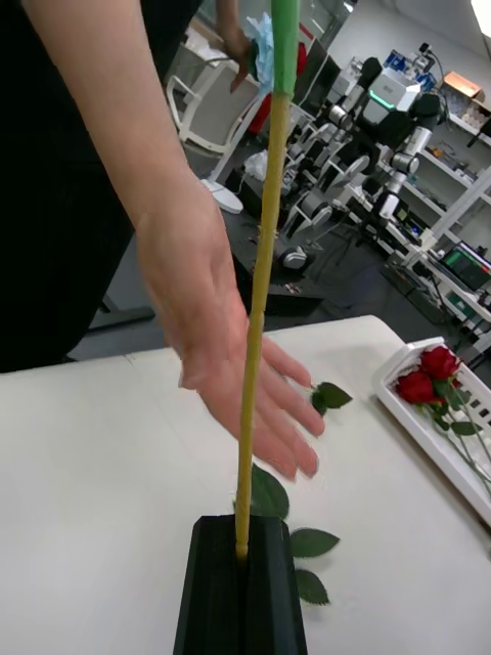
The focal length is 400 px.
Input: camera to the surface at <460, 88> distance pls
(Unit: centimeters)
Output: 517.6 centimeters
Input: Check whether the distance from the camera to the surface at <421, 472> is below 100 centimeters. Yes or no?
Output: Yes
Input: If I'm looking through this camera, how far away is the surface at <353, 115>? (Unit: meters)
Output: 2.208 meters
